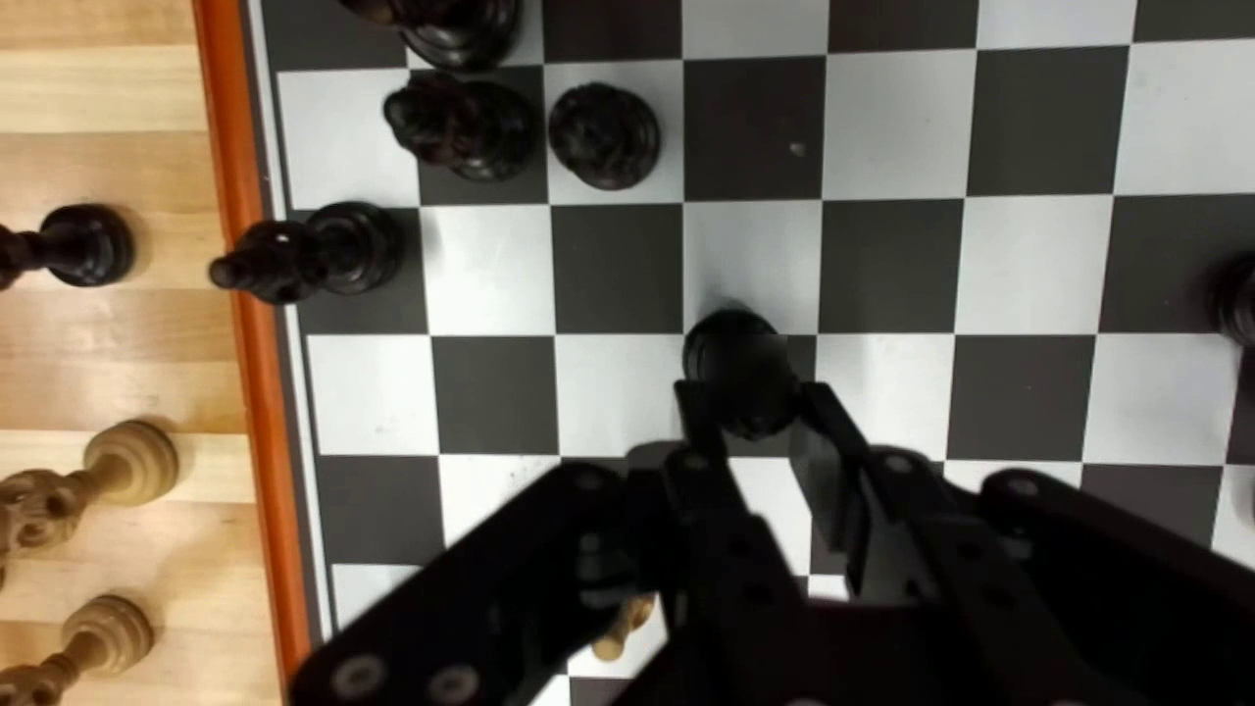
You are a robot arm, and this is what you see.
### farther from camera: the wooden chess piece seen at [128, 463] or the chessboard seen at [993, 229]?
The wooden chess piece

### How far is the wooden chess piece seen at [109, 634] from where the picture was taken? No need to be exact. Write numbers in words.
Two hundred sixty-eight millimetres

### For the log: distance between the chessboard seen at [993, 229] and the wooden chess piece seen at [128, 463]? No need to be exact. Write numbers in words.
Two hundred ninety-two millimetres

